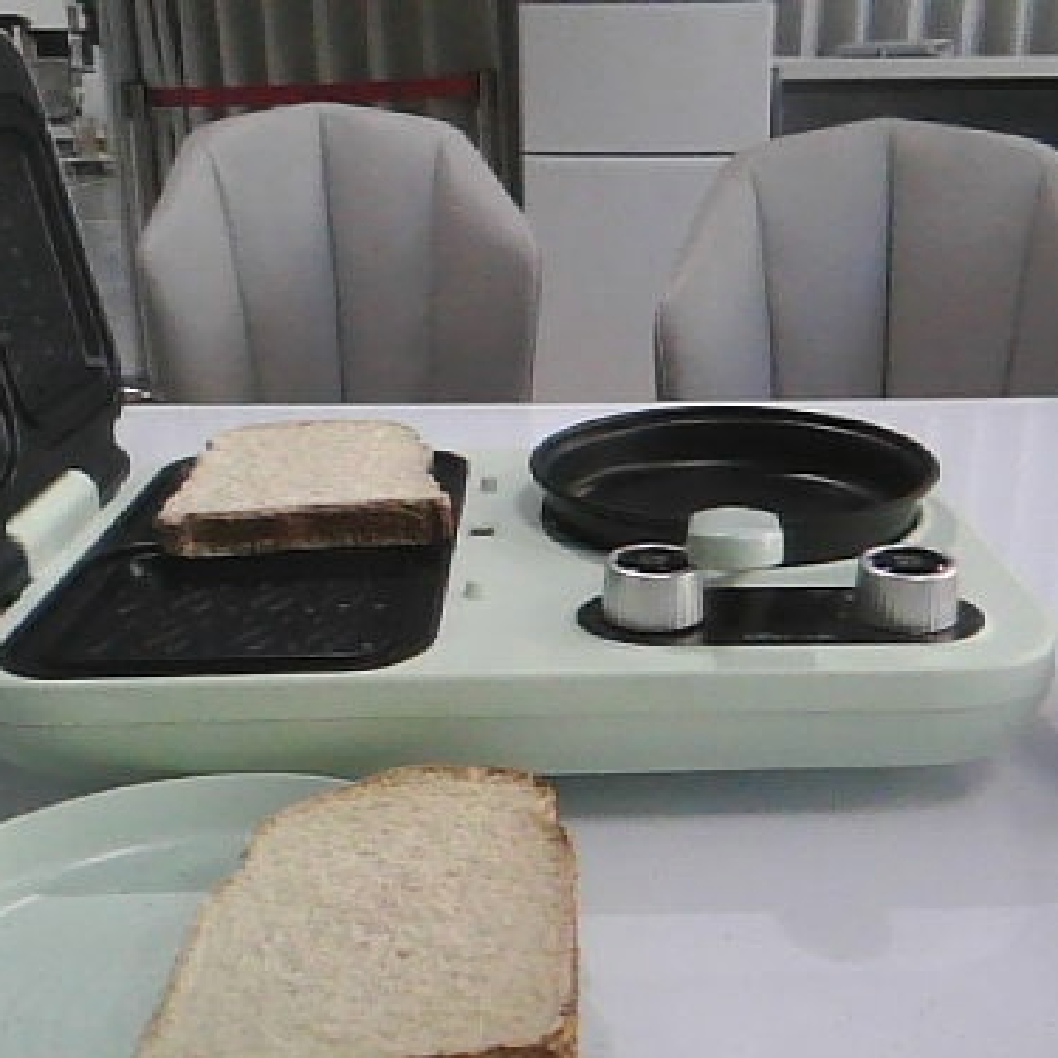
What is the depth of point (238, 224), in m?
1.73
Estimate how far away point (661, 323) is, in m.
1.32
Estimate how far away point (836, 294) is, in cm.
140.2
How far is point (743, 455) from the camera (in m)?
0.64
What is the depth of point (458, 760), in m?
0.43
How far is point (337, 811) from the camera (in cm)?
40.8
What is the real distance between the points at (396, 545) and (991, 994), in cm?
27.5
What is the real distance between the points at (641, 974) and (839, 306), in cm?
113.9
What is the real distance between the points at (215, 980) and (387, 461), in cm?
29.7
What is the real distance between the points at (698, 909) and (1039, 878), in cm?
10.7
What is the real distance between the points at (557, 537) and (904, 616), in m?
0.15
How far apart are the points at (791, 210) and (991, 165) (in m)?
0.21
